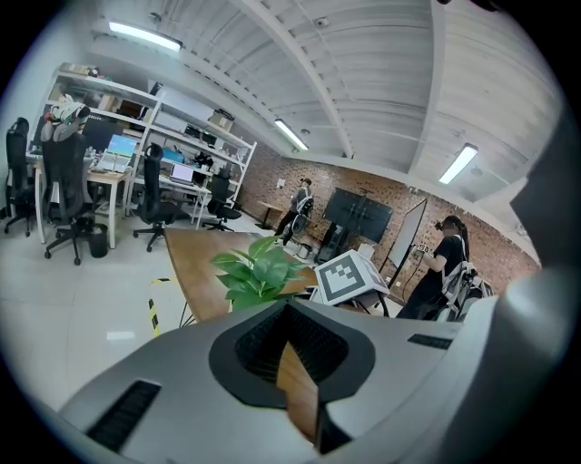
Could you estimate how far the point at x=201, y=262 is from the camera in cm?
It's roughly 41 cm from the lens.
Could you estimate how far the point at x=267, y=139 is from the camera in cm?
It's roughly 350 cm from the lens.
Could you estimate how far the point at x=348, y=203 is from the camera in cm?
It's roughly 254 cm from the lens.
